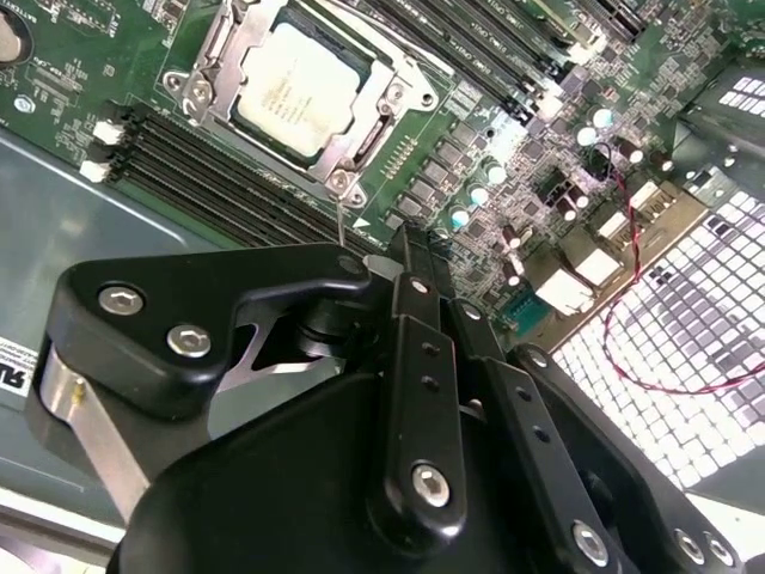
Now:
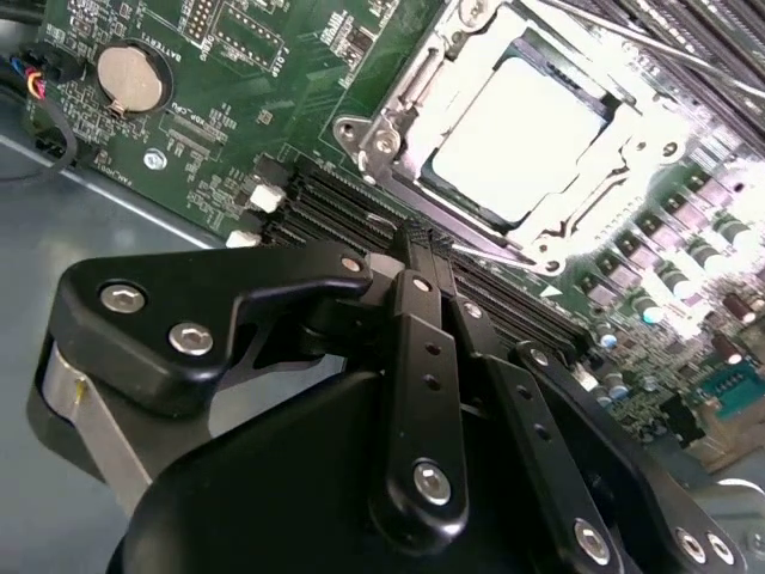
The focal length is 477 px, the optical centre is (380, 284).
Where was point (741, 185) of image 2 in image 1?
[491, 131]
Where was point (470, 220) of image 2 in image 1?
[278, 157]
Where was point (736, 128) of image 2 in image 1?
[474, 83]
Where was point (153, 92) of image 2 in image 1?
[14, 46]
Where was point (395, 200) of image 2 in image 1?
[220, 141]
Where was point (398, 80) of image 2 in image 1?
[203, 41]
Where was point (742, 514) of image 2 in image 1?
hidden
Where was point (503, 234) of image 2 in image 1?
[306, 169]
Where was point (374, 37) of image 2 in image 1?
[184, 7]
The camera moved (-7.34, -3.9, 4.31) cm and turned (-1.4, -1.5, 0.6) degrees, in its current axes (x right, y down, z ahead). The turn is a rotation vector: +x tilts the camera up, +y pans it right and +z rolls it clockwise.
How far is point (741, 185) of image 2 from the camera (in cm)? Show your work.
Same point in image 1: (491, 131)
Lens distortion: small
Corrected for the turn = (491, 131) rotated by (1.4, 1.5, -0.6) degrees = (504, 116)
Disparity in x = 504 - 741 = -237 px
Pixels from centre = 504 - 380 = 124 px
Depth = (focal length * move right - pixels from centre * move ahead) / disparity = (477 * (-7.34) - 124 * 4.31) / (-237) = (-3501.18 - 534.44) / (-237) = -4035.62 / (-237) = 17.0 cm
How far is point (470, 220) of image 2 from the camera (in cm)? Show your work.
Same point in image 1: (278, 157)
Lens distortion: small
Corrected for the turn = (278, 157) rotated by (1.4, 1.5, -0.6) degrees = (289, 146)
Disparity in x = 289 - 470 = -181 px
Pixels from centre = 289 - 380 = -91 px
Depth = (focal length * move right - pixels from centre * move ahead) / disparity = (477 * (-7.34) - (-91) * 4.31) / (-181) = (-3501.18 - (-392.21)) / (-181) = -3108.97 / (-181) = 17.2 cm
